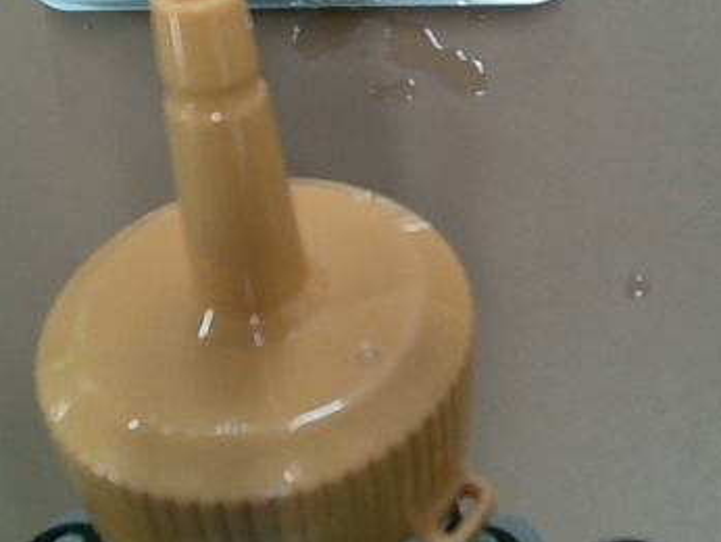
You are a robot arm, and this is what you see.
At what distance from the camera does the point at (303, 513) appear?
~0.085 m

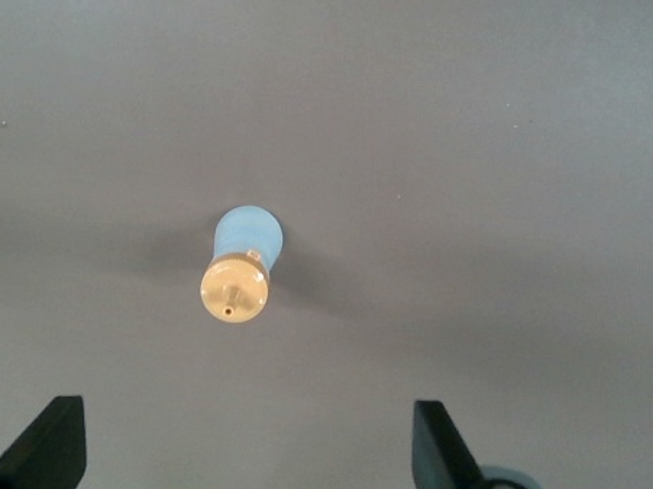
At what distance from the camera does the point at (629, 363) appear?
~0.643 m

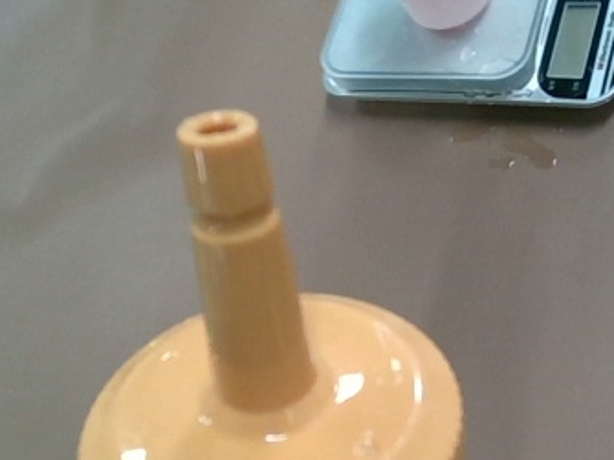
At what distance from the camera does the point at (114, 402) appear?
~0.096 m

